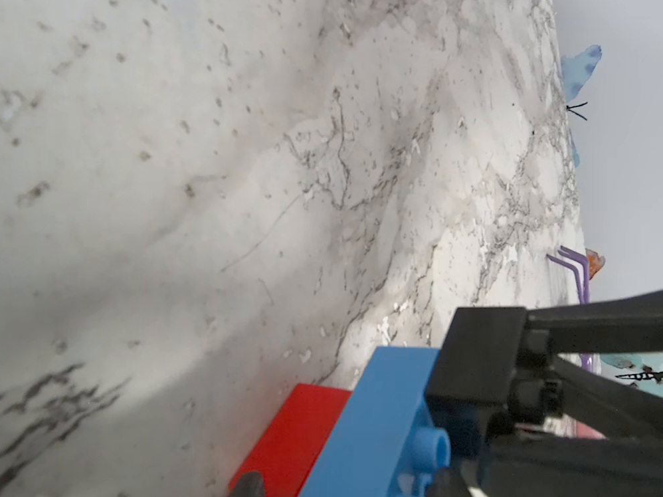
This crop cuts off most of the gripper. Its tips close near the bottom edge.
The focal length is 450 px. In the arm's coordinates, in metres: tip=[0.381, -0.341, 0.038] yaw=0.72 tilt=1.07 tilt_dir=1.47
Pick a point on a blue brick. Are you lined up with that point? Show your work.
Blue brick: at (383, 402)
Where the gripper would land, going straight down: (306, 479)
Error right in the picture ≈ 0.009 m
Error up in the picture ≈ 0.016 m
Picture right, in the arm's axes = (cos(yaw), sin(yaw)) = (cos(0.72), sin(0.72)) = (0.752, 0.659)
Picture up, in the arm's axes = (-sin(yaw), cos(yaw)) = (-0.659, 0.752)
Move = error right · picture right + error up · picture up = 0.009 · (0.752, 0.659) + 0.016 · (-0.659, 0.752) = (-0.004, 0.018) m
New position = tip + move = (0.381, -0.341) + (-0.004, 0.018) = (0.377, -0.323) m
Distance to move = √((-0.004)² + 0.018²) = 0.018 m
Lined up (within 0.02 m)? 0.018 < 0.02, so yes
